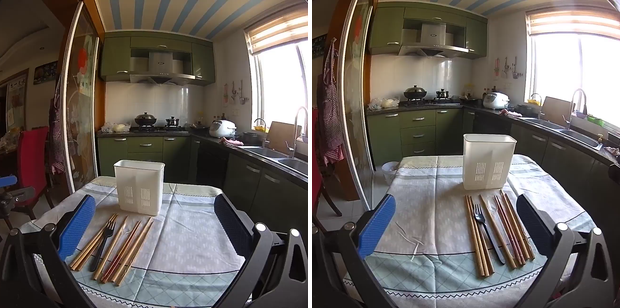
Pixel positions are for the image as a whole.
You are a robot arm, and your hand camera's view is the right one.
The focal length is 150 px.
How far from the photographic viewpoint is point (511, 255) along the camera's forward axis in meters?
0.23

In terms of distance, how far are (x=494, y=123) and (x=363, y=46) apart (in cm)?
168.3

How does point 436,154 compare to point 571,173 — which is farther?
point 436,154

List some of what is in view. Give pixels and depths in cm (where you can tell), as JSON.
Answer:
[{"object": "pale patterned cloth", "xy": [421, 189], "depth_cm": 42.0}, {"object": "black plastic fork", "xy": [486, 231], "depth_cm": 29.5}, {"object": "clear plastic spoon", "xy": [494, 208]}, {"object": "white bin", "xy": [390, 171], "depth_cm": 141.6}, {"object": "white slotted utensil holder", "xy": [488, 164], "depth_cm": 40.6}]

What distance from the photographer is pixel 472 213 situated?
34.7 cm

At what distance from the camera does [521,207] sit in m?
0.10

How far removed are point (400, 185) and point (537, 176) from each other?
50.8cm

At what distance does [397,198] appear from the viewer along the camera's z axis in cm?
37.1

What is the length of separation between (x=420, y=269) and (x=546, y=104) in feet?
5.81

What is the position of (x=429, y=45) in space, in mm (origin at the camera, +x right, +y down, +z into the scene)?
(-447, -1419, 1473)

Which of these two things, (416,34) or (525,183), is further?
(416,34)

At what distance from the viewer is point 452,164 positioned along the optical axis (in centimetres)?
57.6

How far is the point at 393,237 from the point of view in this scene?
0.25 m

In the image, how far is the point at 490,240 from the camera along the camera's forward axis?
273mm

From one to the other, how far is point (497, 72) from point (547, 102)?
0.97m

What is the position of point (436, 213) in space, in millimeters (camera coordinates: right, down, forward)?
(-71, 149, 341)

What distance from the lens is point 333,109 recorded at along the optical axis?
2.311ft

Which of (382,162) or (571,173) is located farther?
(382,162)
